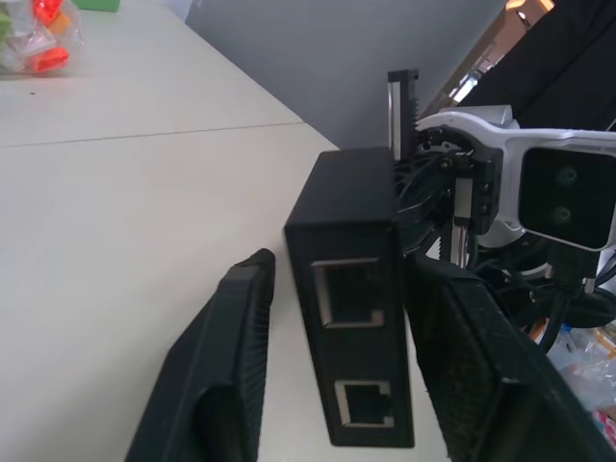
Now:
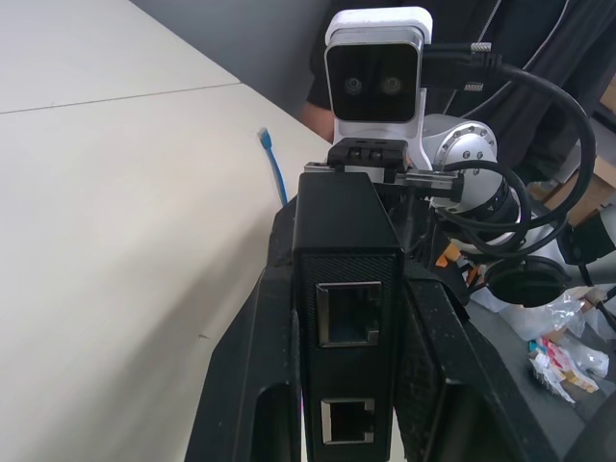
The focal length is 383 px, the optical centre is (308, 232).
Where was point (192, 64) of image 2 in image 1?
[261, 103]
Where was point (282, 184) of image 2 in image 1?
hidden
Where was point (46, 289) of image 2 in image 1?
[127, 301]
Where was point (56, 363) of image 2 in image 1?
[131, 370]
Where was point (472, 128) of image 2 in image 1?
moved
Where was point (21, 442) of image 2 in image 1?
[99, 439]
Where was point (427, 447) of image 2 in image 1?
on the gripper
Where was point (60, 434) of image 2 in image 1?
[130, 437]
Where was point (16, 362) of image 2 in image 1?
[99, 364]
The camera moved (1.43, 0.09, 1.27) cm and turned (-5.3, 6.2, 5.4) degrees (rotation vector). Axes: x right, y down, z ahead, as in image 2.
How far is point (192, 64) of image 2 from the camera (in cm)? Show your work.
In image 1: (261, 103)
Lens distortion: small
With the camera's turn undone = (261, 103) rotated by (5.3, -6.2, -5.4) degrees = (201, 66)
Shift in x = 201 - 192 = 9 px, too small to triangulate
Depth ≈ 65.9 cm
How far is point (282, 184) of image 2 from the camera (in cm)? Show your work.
In image 1: hidden, so can't triangulate
Depth ≈ 47.6 cm
